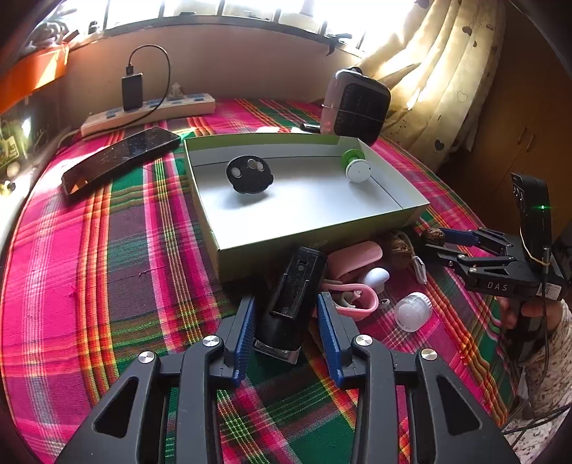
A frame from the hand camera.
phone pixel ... (x=118, y=159)
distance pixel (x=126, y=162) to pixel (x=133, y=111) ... 6.8 inches.
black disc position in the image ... (x=249, y=174)
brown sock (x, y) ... Brown sock not found.
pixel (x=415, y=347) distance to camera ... 5.4 inches.
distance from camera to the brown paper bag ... Not in frame.
